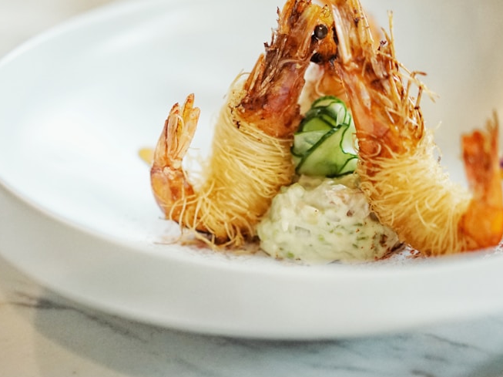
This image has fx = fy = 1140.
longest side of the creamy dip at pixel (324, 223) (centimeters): 5
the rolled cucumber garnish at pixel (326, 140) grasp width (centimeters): 2
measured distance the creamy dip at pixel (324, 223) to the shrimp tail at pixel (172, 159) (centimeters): 6
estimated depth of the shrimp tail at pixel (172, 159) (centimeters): 43
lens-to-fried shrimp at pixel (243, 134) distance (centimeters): 43
